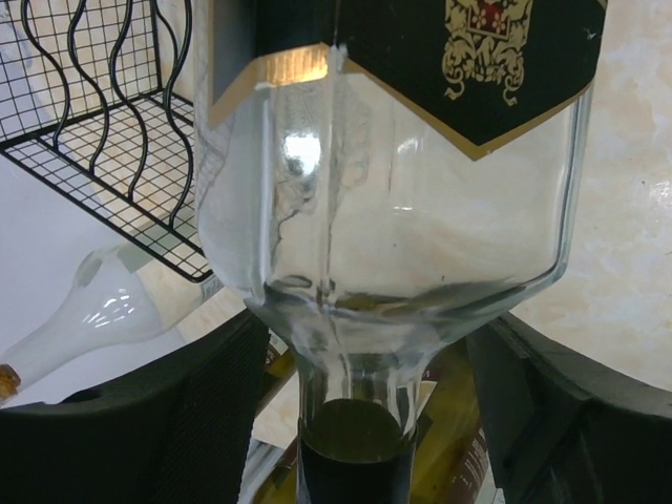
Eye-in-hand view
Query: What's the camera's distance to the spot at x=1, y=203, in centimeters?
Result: 55.4
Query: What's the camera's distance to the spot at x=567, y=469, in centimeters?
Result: 7.3
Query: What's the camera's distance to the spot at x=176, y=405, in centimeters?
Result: 7.7
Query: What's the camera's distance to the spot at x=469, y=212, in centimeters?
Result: 7.2
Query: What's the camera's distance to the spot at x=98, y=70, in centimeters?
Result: 45.8
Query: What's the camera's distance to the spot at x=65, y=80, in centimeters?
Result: 33.2
